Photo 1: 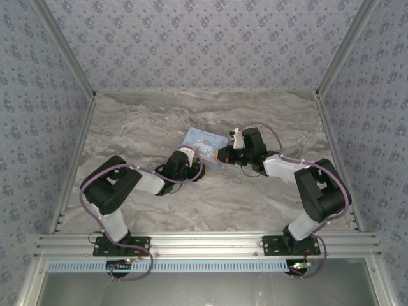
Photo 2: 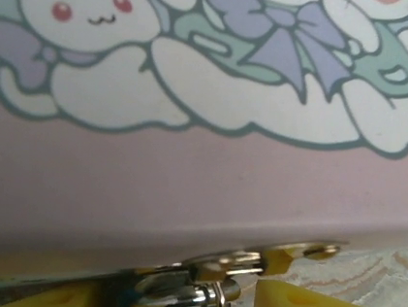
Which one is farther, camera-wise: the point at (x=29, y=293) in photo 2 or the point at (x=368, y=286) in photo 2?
point at (x=368, y=286) in photo 2
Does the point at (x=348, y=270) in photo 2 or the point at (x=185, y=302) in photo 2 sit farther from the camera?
point at (x=348, y=270) in photo 2
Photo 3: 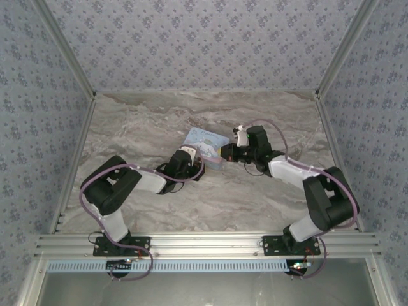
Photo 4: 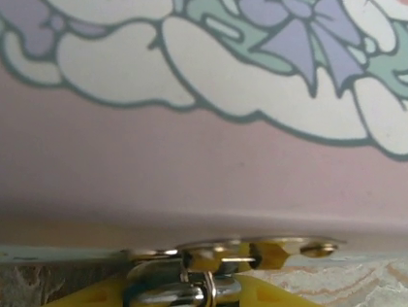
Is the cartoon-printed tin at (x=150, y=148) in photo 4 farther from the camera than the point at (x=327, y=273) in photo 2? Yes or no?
No.
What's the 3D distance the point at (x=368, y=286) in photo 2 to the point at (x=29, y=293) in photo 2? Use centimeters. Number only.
11.3
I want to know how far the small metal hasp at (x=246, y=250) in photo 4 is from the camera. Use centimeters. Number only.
6.6
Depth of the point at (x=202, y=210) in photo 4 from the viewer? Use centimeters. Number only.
4.9
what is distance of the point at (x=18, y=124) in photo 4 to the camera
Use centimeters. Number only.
4.3
